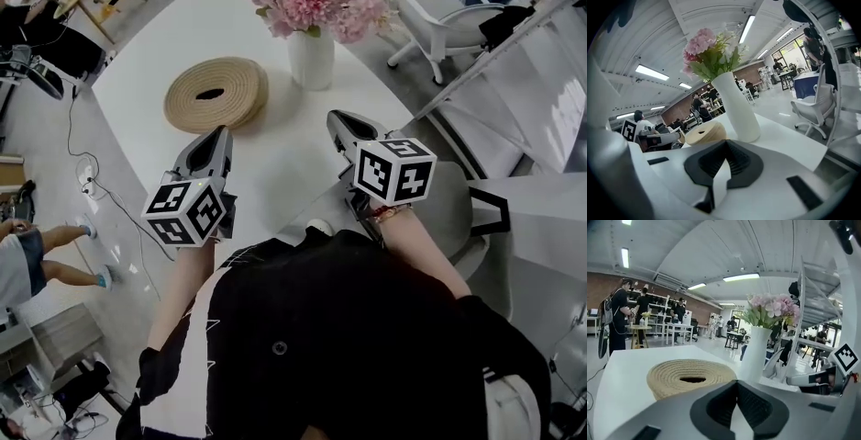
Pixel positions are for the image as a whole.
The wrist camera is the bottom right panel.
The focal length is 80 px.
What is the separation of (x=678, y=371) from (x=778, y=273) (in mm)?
2905

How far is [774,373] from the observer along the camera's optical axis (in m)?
1.012

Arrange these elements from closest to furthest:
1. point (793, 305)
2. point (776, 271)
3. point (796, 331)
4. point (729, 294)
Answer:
point (793, 305) < point (796, 331) < point (776, 271) < point (729, 294)

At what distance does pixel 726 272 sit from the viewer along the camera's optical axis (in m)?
2.698

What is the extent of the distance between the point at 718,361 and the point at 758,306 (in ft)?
1.287

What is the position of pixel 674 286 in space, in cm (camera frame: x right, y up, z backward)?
(-252.5, 224.3, -371.8)

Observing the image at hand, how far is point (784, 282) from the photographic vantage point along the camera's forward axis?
214.5 centimetres

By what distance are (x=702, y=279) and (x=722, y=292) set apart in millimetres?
1288

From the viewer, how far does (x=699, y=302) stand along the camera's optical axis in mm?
5073

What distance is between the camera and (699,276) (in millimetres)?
3229

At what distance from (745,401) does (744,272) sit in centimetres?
317.8

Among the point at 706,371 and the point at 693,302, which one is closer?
the point at 706,371

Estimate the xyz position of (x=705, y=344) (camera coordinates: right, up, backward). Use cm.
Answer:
(-88.0, -64.7, -377.1)

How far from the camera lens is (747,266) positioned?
6.813 feet

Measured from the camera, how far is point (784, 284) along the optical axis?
222.5 cm

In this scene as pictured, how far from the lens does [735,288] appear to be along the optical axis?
11.900ft

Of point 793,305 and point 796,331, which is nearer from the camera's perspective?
point 793,305
